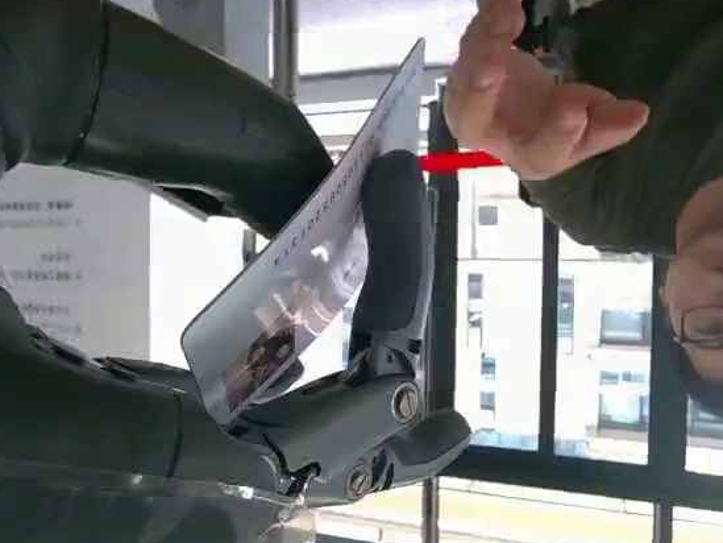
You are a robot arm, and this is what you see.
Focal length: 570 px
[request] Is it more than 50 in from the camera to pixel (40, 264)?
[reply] Yes
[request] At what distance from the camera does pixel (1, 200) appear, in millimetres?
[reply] Roughly 3020 mm
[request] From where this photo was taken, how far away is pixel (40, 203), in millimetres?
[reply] Roughly 2956 mm
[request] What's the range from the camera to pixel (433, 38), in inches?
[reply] Roughly 108.8 in
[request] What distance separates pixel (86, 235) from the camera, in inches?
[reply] Roughly 113.3 in
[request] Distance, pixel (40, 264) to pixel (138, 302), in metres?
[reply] Roughly 0.618 m
